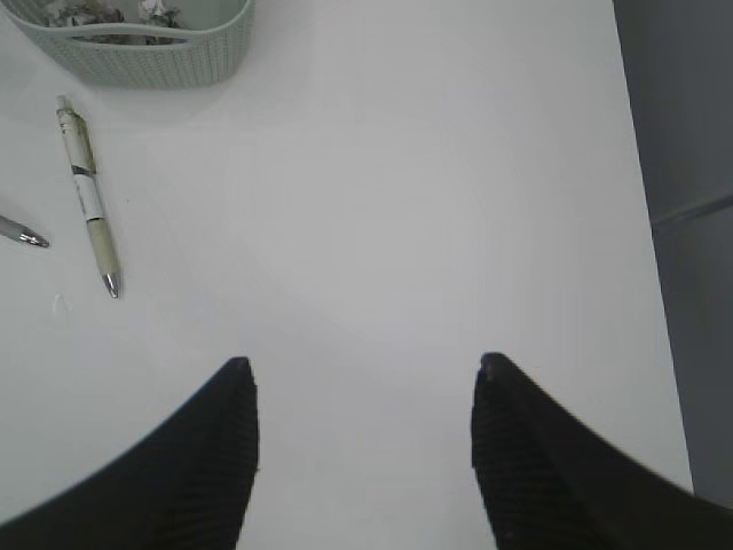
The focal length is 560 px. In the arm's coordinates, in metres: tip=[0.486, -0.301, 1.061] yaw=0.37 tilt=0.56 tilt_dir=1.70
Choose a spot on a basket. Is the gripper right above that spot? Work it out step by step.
Basket: at (204, 56)
Where the gripper would land: (298, 334)
Offset right in the image ≈ -0.063 m
Offset up in the image ≈ 0.180 m
Image right, in the arm's axes = (cos(yaw), sin(yaw)) = (cos(0.37), sin(0.37)) = (0.932, 0.362)
Image up, in the arm's axes = (-sin(yaw), cos(yaw)) = (-0.362, 0.932)
Move = offset right × image right + offset up × image up = -0.063 × (0.932, 0.362) + 0.180 × (-0.362, 0.932) = (-0.124, 0.145) m
Goal = tip + move = (0.486, -0.301) + (-0.124, 0.145) = (0.362, -0.156) m
Distance to move = √((-0.124)² + 0.145²) = 0.191 m
Lined up (within 0.02 m)? 0.191 ≥ 0.02, so no
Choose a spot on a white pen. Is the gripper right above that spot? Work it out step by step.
White pen: at (75, 132)
Where the gripper would land: (298, 334)
Offset right in the image ≈ -0.155 m
Offset up in the image ≈ 0.142 m
Image right, in the arm's axes = (cos(yaw), sin(yaw)) = (cos(0.37), sin(0.37)) = (0.932, 0.362)
Image up, in the arm's axes = (-sin(yaw), cos(yaw)) = (-0.362, 0.932)
Move = offset right × image right + offset up × image up = -0.155 × (0.932, 0.362) + 0.142 × (-0.362, 0.932) = (-0.196, 0.076) m
Goal = tip + move = (0.486, -0.301) + (-0.196, 0.076) = (0.290, -0.225) m
Distance to move = √((-0.196)² + 0.076²) = 0.210 m
Lined up (within 0.02 m)? 0.210 ≥ 0.02, so no
